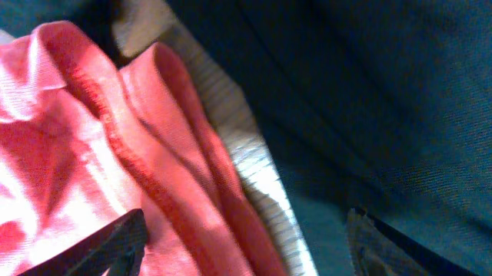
How far is the black garment at (361, 73) from the fingertips, broken down into sideways, up-down and forward-back in meters? Answer in a sentence. Head 0.04 metres right, 0.06 metres up and 0.01 metres forward.
Please say distance from gripper finger tip until the red cloth at (111, 148). Give it in meters. Tell me briefly. 0.06 metres, roughly.
